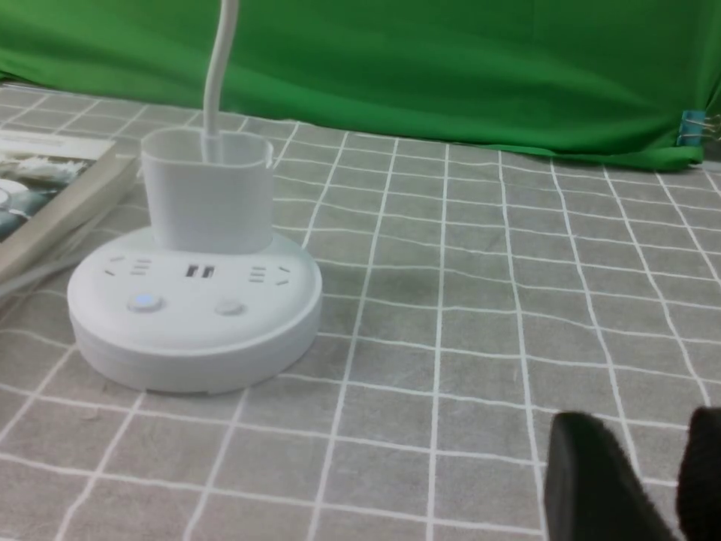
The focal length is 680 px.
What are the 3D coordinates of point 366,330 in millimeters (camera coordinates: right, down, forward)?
(3, 35, 389)

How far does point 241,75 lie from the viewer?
24.75 inches

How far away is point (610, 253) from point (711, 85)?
0.740 ft

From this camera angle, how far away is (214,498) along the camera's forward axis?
0.29 m

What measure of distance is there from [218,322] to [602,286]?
0.26m

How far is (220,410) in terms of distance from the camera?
329mm

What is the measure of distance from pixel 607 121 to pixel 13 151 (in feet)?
1.58

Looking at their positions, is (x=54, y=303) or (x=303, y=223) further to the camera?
(x=303, y=223)

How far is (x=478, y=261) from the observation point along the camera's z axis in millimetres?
462

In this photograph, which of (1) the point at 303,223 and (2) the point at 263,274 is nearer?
(2) the point at 263,274

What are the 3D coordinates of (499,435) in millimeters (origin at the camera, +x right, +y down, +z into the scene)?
(68, 81, 330)

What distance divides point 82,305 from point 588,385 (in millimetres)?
267

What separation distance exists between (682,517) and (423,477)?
0.19 m

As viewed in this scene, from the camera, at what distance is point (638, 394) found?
36.3 cm

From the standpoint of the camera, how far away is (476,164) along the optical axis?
23.37 inches

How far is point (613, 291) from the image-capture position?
0.44 m

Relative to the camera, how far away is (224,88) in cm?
63.6

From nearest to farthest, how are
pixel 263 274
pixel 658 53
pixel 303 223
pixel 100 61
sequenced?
pixel 263 274, pixel 303 223, pixel 658 53, pixel 100 61

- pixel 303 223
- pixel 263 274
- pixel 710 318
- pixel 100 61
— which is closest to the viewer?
pixel 263 274

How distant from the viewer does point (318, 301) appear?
1.212 feet

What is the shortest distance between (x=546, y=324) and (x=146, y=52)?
1.466 feet

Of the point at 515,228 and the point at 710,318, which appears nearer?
the point at 710,318

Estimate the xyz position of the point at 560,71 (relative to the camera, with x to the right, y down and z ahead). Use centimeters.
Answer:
(17.6, -17.5, 59.6)
